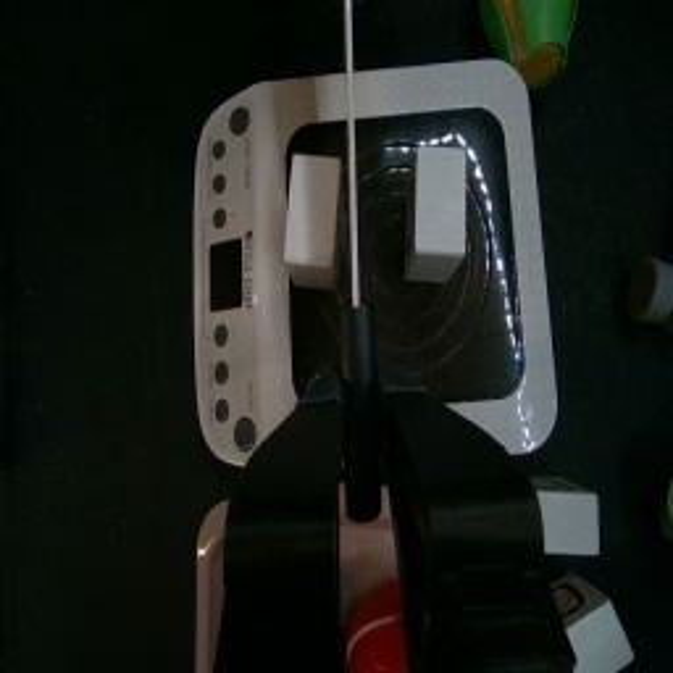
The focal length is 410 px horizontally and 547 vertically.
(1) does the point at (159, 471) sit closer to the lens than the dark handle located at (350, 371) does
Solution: No.
